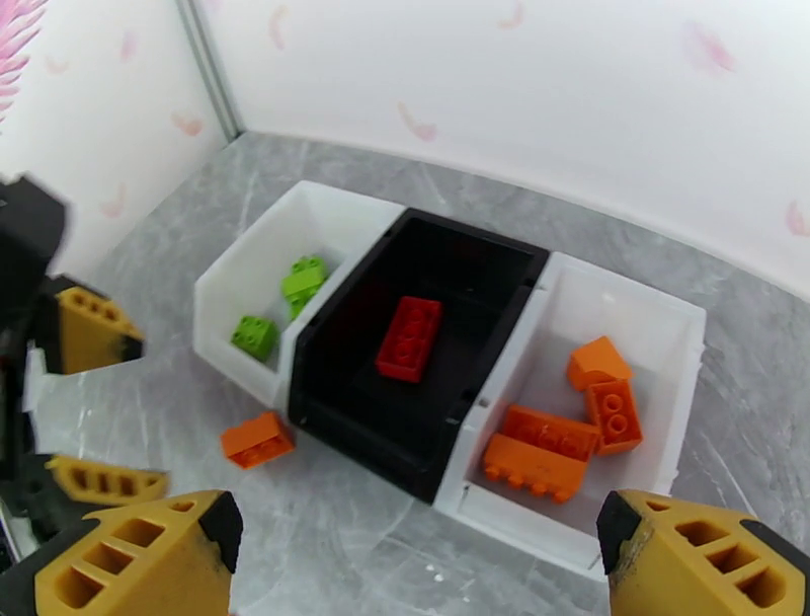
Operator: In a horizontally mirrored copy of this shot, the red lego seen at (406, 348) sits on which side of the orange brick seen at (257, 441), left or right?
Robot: left
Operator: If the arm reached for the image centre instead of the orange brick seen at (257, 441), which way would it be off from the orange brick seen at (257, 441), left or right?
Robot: right
